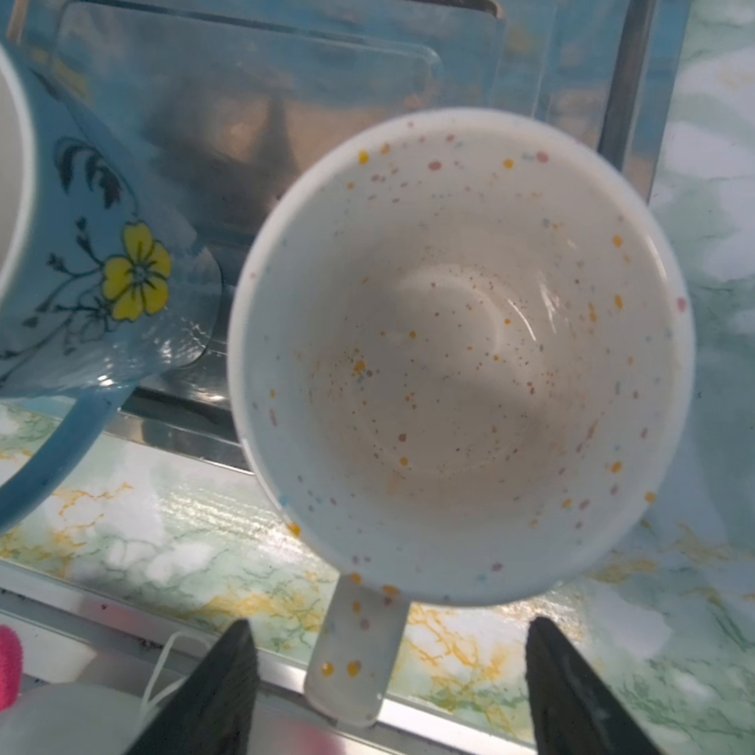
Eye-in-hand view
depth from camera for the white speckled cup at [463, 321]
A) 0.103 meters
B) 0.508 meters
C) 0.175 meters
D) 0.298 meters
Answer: C
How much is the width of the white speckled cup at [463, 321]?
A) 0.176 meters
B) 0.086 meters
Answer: B
